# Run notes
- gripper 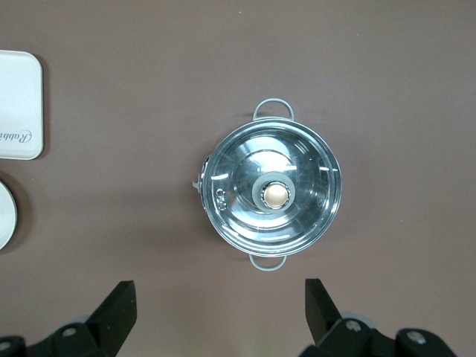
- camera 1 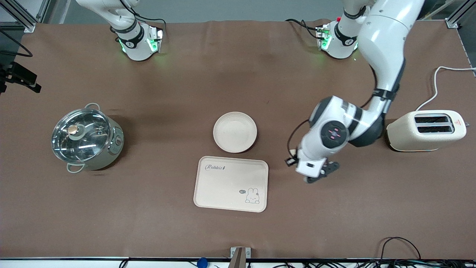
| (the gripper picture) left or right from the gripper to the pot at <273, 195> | Right. |
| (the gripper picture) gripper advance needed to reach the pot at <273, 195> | 0.282 metres. |
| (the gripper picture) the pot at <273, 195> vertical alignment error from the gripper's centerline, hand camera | Up by 0.003 metres. |
